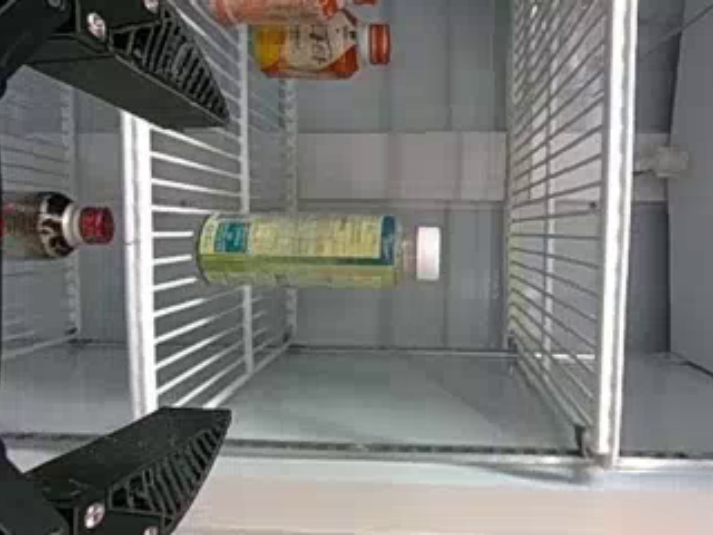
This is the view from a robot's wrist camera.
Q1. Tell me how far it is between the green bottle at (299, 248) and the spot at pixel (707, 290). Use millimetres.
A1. ~436 mm

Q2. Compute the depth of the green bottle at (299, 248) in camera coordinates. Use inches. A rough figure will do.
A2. ~14 in

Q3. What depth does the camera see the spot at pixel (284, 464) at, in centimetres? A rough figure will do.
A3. ~33 cm

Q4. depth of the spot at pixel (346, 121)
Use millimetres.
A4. ~628 mm

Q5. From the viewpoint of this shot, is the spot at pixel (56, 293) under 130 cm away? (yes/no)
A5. yes

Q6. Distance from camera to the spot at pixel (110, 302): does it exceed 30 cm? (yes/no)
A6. yes

